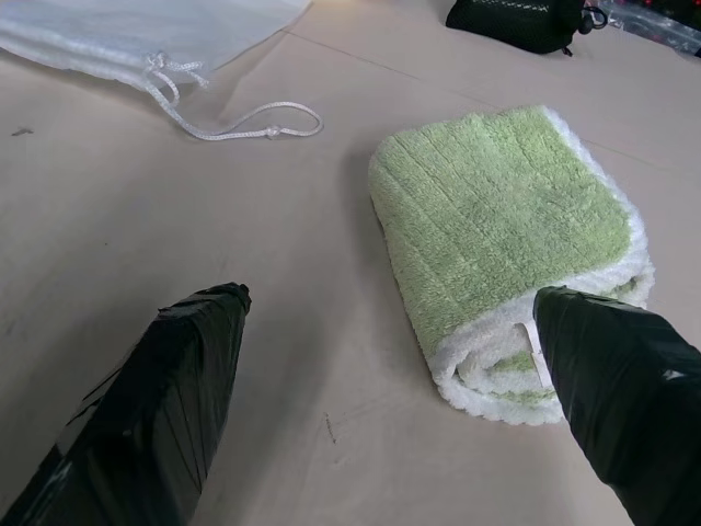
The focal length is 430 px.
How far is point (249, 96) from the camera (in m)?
0.256
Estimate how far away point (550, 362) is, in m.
0.096
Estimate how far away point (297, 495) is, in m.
0.128
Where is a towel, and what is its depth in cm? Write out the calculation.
Pixel: (497, 208)
Opposite edges: (403, 299), (643, 227)
Apparent size = sqrt((643 - 403)^2 + (299 - 227)^2) = 251 px
Real size: about 9.9 cm
Depth = focal length * real size / apparent size = 430 * 9.9 / 251 = 17.0 cm
